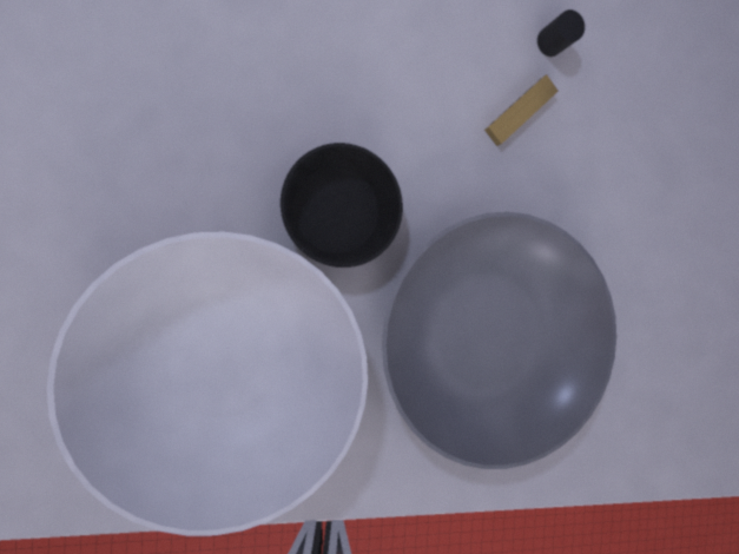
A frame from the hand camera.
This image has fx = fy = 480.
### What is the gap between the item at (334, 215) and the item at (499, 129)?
9.1 cm

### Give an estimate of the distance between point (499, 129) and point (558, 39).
7.5 cm

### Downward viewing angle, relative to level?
77°

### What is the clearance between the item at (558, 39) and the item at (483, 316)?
13.1 cm

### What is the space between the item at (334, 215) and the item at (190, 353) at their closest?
1.5 cm

